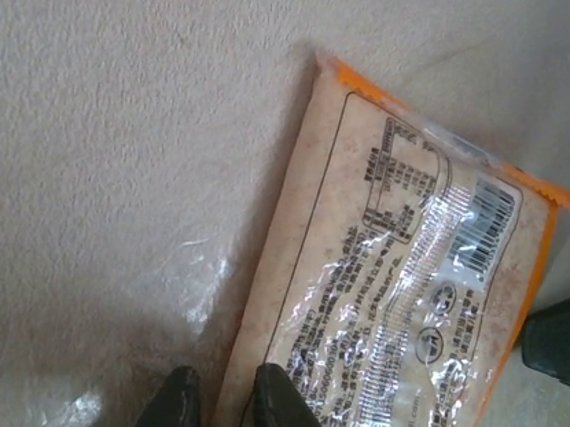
distance from the spot at <423, 280> to the spot at <418, 177>?
A. 22 mm
B. 11 mm
A
Any idea how far the spot at <32, 24> is from the spot at <234, 402>?
A. 33 mm
B. 72 mm
C. 106 mm
D. 49 mm
B
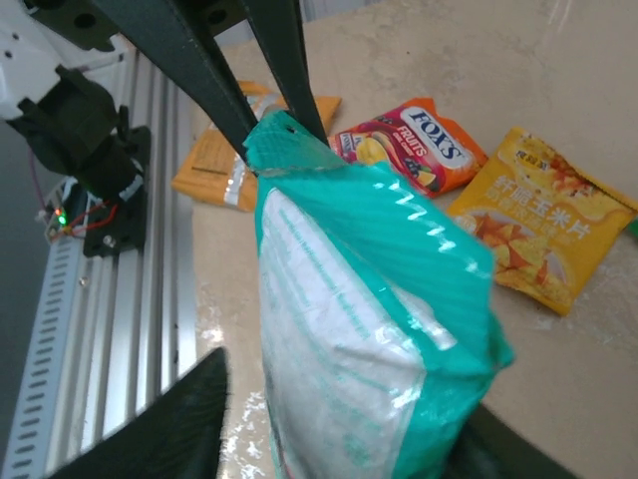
distance from the spot at <449, 90> to the spot at <39, 437>?
A. 868 mm
B. 563 mm
B
Any idea how far the spot at <589, 18> is from the spot at <180, 341>?
A. 2336 mm
B. 1217 mm
C. 330 mm
D. 634 mm
D
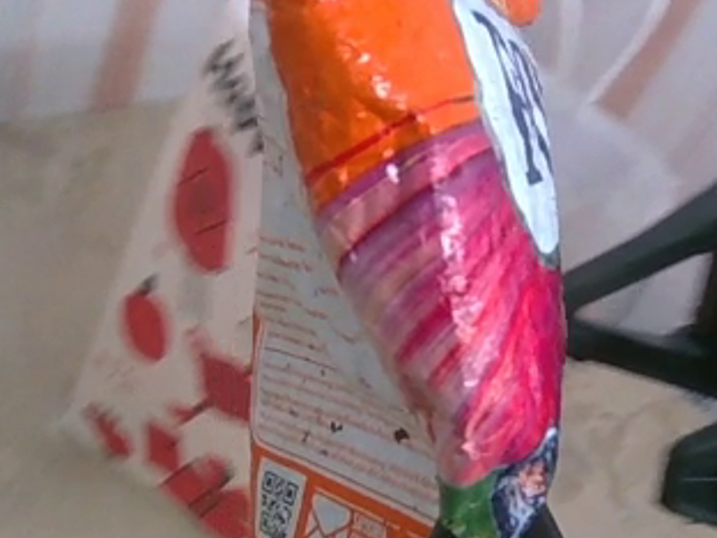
distance from the spot at <692, 113> to the spot at <582, 518>?
A. 196 mm
B. 371 mm
B
Any idea how far the spot at <405, 141> is from the spot at <228, 300>?
A. 316 mm
B. 127 mm
C. 201 mm
D. 499 mm
A
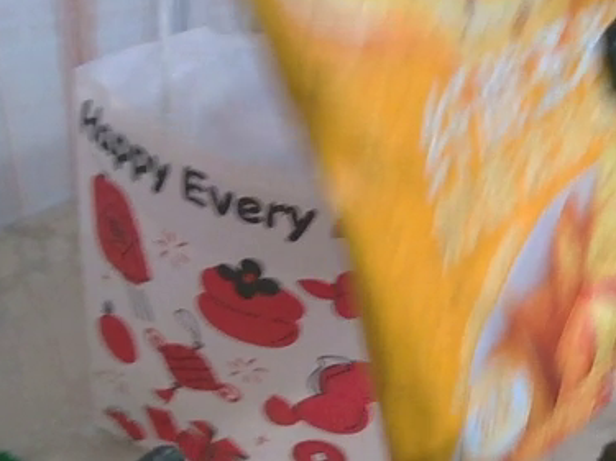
distance from the spot at <444, 422> to the spot at <158, 310>?
A. 447 mm
B. 151 mm
C. 260 mm
D. 769 mm
C
Any idea how far the spot at <151, 227> is from the spot at <537, 245>?
A. 418 mm
B. 228 mm
B
